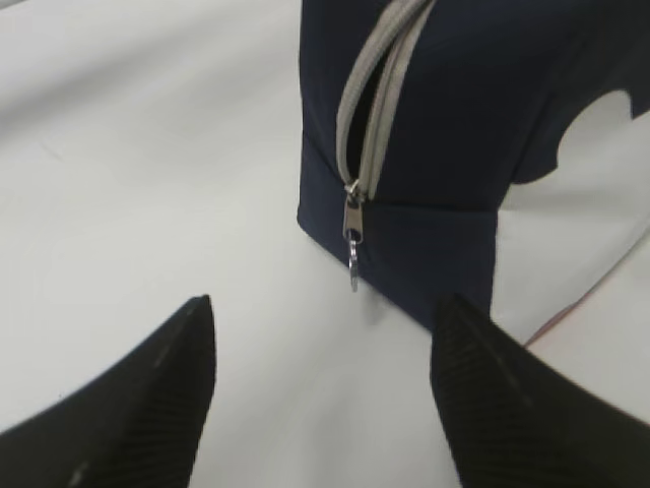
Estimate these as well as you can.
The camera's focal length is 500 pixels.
How much distance separates the camera from the spot at (98,182) in millimeters?
Answer:
371
Estimate how far from the lens the spot at (530,190) is. (Unit: millimeters)
Answer:
192
Give me the depth of the spot at (94,78). (Unit: millimeters)
Answer:
482
From where this photo was taken, how far away is the spot at (448,97) in millimeters?
Answer:
160
